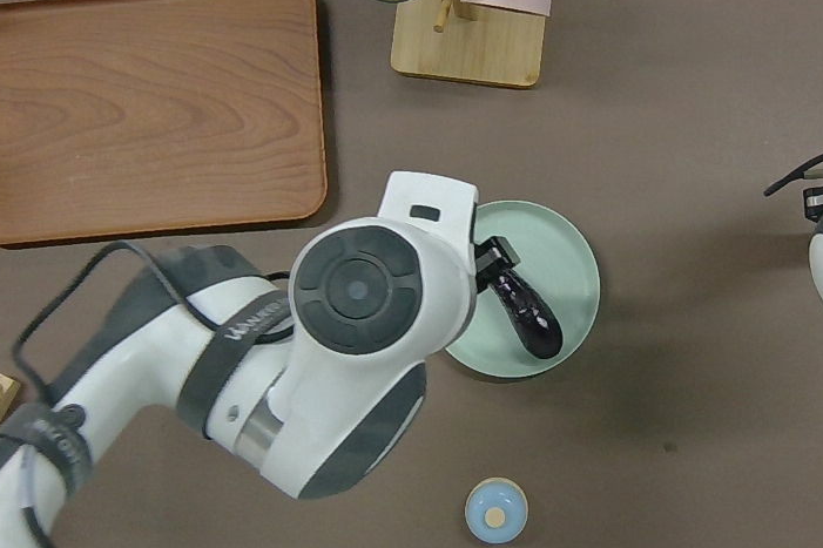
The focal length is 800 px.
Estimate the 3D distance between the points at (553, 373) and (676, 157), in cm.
26.7
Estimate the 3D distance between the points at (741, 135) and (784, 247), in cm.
12.9
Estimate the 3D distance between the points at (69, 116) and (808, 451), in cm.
85.7
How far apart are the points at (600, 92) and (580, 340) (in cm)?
27.1
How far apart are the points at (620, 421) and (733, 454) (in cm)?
12.3
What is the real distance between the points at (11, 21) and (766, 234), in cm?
84.9
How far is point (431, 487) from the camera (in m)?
0.84
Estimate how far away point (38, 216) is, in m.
0.85
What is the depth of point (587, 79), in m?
0.87
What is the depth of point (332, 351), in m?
0.44
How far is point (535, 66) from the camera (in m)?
0.87
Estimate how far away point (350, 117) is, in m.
0.87
